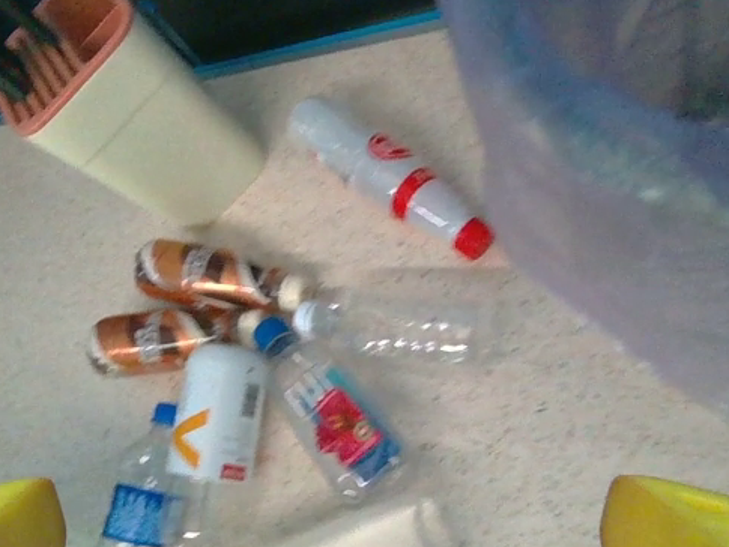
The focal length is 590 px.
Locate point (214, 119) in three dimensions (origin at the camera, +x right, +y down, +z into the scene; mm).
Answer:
(-132, -135, 512)

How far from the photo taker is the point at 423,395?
44.0cm

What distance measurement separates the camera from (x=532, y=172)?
0.161 m

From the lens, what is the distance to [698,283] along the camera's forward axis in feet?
0.479

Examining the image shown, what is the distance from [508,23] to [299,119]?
14.07 inches

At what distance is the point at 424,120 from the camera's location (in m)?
0.531

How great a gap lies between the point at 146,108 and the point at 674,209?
0.417m

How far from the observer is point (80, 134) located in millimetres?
438

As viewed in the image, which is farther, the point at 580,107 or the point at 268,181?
the point at 268,181

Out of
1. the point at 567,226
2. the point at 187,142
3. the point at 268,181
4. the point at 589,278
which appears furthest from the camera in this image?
the point at 268,181

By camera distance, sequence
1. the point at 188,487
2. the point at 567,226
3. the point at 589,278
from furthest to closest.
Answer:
the point at 188,487 > the point at 589,278 > the point at 567,226

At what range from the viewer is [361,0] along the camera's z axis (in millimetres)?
590

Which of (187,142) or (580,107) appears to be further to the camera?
(187,142)

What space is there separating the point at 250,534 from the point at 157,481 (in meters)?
0.085

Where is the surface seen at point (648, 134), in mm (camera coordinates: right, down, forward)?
(65, -32, 139)

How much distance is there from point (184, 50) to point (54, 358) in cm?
38.1

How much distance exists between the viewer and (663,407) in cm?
37.7

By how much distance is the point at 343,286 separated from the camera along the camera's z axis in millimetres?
501

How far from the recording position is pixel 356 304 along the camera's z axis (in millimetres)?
475

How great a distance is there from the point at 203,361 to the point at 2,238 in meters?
0.459

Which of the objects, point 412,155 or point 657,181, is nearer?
point 657,181

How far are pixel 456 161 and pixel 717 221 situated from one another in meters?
0.379

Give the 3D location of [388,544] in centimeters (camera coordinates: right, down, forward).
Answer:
(1.6, 18.7, 40.1)
